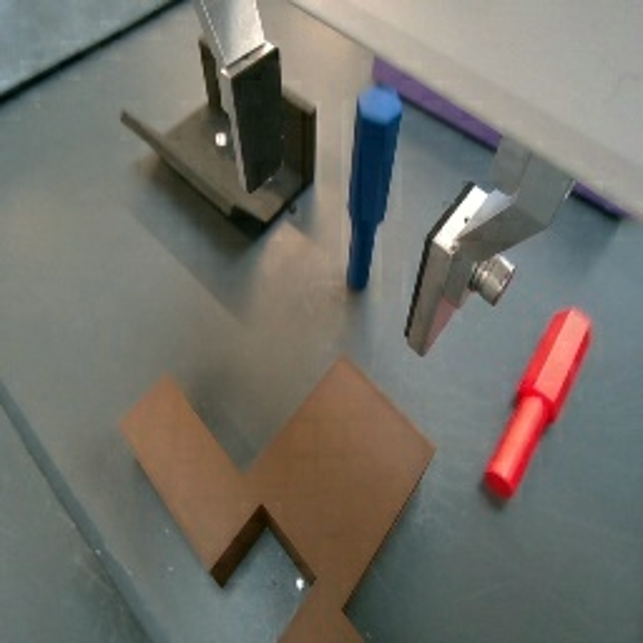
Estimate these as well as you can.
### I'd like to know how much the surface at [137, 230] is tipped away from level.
0°

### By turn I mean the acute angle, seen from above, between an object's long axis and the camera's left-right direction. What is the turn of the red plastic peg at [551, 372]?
48°

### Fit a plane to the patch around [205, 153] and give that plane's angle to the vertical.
90°

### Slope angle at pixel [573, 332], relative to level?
1°

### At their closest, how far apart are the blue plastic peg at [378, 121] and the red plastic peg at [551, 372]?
3.9 inches

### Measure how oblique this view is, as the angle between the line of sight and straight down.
35°

